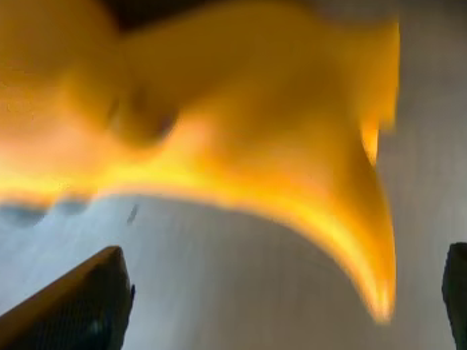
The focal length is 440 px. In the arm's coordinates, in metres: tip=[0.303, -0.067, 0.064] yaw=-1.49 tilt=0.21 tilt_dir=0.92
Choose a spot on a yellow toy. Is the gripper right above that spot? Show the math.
Yellow toy: at (197, 127)
Where the gripper would land: (298, 228)
Offset right in the picture ≈ -0.024 m
Offset up in the picture ≈ 0.026 m
Picture right, in the arm's axes = (cos(yaw), sin(yaw)) = (cos(-1.49), sin(-1.49)) = (0.081, -0.997)
Picture up, in the arm's axes = (-sin(yaw), cos(yaw)) = (0.997, 0.081)
Move = offset right · picture right + offset up · picture up = -0.024 · (0.081, -0.997) + 0.026 · (0.997, 0.081) = (0.024, 0.026) m
New position = tip + move = (0.303, -0.067) + (0.024, 0.026) = (0.327, -0.041) m
Length of the move = √(0.024² + 0.026²) = 0.035 m
Lined up (within 0.02 m)? 0.035 ≥ 0.02, so no
